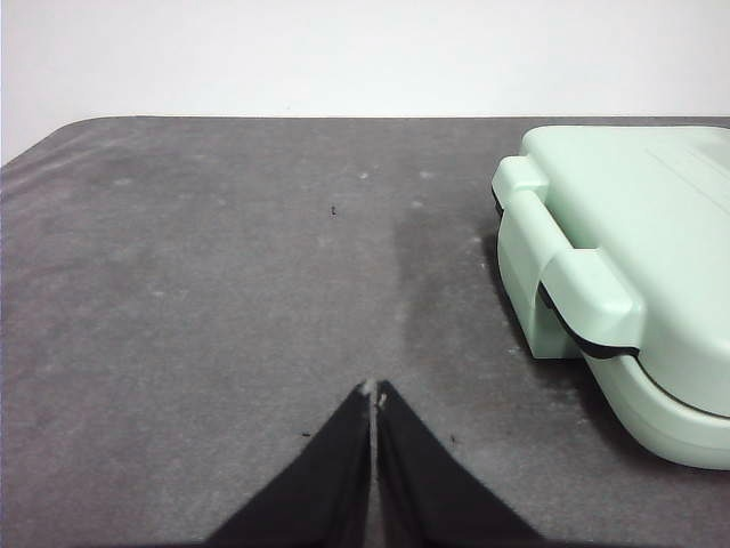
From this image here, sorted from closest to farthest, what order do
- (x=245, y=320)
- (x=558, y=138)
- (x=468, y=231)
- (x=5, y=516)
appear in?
1. (x=5, y=516)
2. (x=245, y=320)
3. (x=558, y=138)
4. (x=468, y=231)

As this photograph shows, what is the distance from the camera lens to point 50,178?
1.671ft

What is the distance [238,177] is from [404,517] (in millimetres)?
472

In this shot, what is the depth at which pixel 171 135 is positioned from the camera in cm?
62.2

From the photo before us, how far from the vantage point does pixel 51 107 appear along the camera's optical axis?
66.6 centimetres

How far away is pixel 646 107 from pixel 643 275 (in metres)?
0.59

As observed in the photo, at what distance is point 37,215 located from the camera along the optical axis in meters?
0.45

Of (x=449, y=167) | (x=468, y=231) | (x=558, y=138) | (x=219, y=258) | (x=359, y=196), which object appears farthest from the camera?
(x=449, y=167)

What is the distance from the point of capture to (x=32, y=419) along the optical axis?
261 millimetres

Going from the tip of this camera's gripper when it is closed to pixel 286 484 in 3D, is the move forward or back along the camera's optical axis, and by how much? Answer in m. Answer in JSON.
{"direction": "back", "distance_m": 0.044}

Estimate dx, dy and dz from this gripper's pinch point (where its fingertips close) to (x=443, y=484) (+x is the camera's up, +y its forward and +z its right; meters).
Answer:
(-0.002, -0.045, 0.009)

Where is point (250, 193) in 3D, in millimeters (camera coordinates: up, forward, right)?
(76, 483, -115)

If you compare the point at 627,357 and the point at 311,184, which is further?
the point at 311,184

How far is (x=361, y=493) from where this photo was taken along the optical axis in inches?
3.98

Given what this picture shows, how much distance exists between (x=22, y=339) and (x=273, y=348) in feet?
0.50

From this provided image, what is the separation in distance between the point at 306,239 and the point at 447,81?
37.1cm

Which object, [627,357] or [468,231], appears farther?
[468,231]

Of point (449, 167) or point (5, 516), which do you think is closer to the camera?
point (5, 516)

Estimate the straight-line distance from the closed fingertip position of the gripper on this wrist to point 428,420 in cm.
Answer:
15.0

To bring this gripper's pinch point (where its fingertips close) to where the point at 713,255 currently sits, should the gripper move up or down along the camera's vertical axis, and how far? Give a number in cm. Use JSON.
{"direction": "up", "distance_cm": 3.8}

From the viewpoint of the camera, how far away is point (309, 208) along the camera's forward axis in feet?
1.51

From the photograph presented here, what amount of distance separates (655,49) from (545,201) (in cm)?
48.7

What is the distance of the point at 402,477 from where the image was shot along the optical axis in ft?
0.27

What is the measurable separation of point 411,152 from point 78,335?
0.38 meters

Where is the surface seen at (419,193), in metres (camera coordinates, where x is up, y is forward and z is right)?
(0.077, 0.490, 0.043)

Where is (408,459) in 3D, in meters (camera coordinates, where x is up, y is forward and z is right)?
(-0.030, 0.085, 0.006)

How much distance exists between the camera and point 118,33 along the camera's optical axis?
0.62 meters
